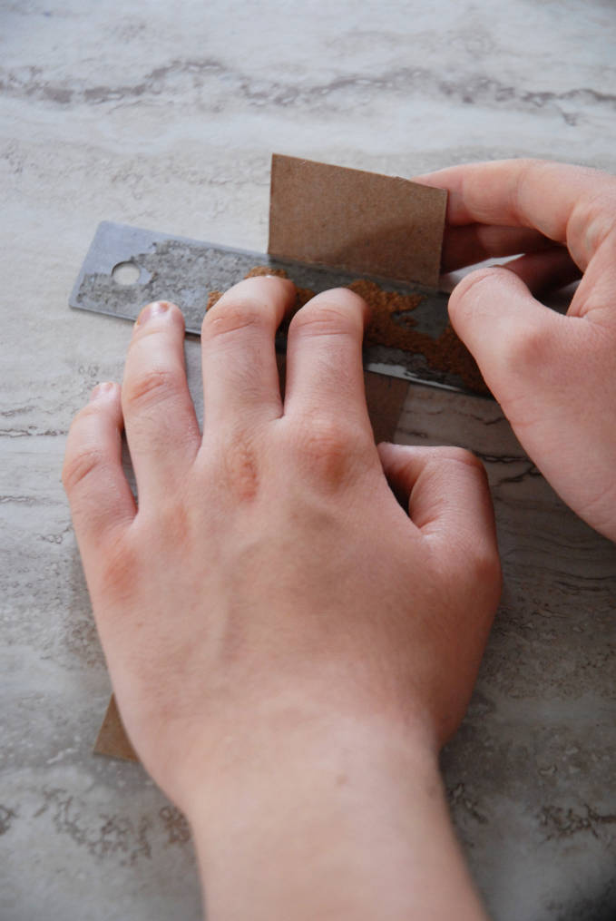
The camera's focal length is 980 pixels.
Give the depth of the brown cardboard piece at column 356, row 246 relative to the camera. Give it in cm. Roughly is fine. 32 centimeters
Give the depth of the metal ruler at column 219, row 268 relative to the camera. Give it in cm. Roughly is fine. 33 centimeters
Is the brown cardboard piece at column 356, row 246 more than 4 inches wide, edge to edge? Nope
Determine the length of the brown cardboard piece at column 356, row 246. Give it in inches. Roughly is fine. 8 inches
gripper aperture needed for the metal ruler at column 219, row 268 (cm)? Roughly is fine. 3 centimeters
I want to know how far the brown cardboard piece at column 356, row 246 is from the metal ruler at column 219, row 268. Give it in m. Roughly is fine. 0.05 meters
